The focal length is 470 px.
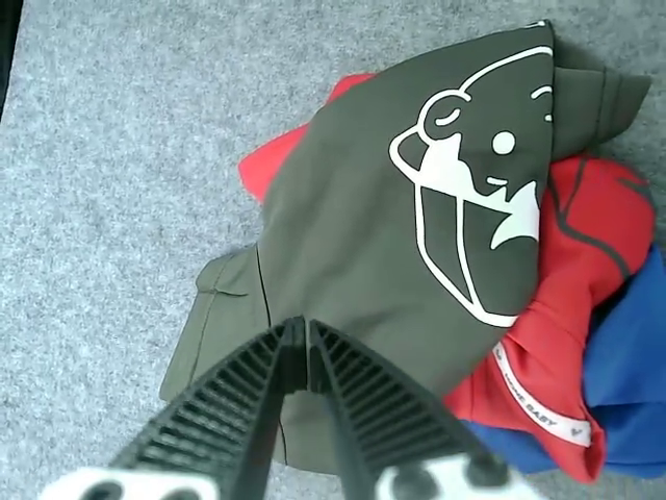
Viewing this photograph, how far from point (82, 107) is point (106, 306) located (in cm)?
14.4

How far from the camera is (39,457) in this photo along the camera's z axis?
0.343 metres

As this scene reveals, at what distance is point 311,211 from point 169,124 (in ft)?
0.454

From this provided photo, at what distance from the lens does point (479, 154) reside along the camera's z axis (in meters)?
0.217

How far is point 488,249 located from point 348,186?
7.6cm

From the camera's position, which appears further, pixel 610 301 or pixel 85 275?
pixel 85 275

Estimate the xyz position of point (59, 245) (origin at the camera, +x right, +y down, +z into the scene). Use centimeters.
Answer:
(-19.6, -0.4, 34.2)

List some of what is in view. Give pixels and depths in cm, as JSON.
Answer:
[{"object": "red shirt", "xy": [562, 282], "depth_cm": 19.3}, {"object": "blue shirt", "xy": [630, 365], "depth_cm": 19.4}]

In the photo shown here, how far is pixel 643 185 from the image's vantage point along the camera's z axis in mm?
214

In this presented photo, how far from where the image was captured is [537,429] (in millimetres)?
204

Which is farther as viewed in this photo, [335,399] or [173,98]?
[173,98]

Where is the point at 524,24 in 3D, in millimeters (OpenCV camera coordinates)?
(110, -128, 267)

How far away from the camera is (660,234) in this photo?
0.250 m

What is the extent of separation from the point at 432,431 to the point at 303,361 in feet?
0.149

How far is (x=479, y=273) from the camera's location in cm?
21.4

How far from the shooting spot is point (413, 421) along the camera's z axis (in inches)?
3.52

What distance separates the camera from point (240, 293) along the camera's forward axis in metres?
0.279

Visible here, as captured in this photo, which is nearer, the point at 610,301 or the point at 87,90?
the point at 610,301
